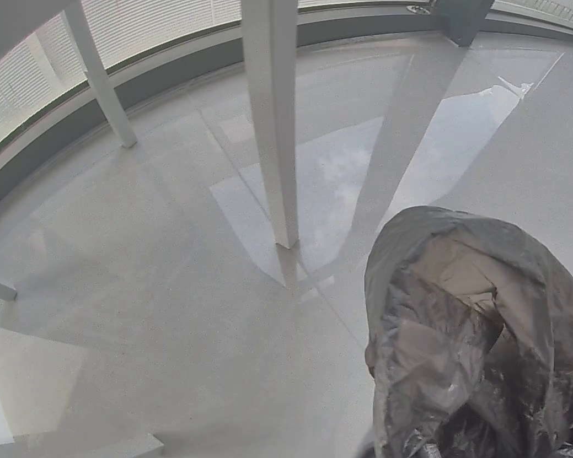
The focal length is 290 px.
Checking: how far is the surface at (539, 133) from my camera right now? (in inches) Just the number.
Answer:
21.8
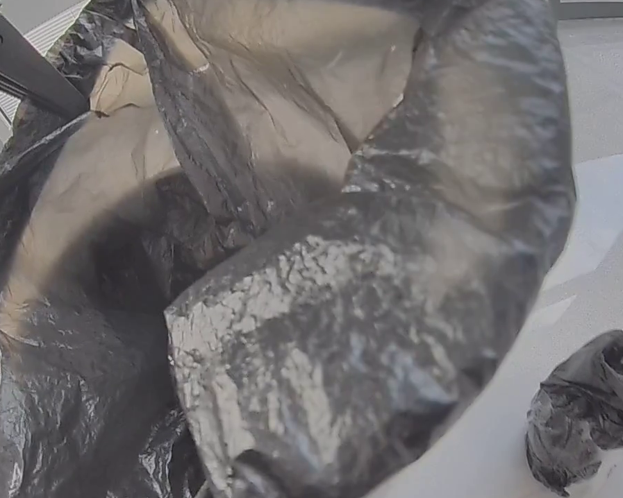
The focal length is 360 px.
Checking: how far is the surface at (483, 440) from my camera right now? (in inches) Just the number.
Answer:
11.9
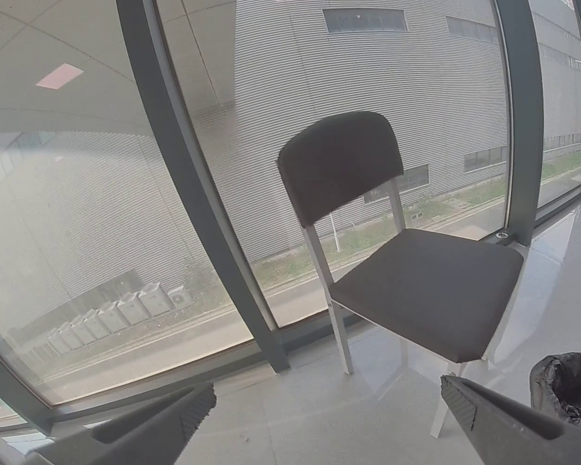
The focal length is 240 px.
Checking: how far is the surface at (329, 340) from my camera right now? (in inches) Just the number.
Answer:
36.4
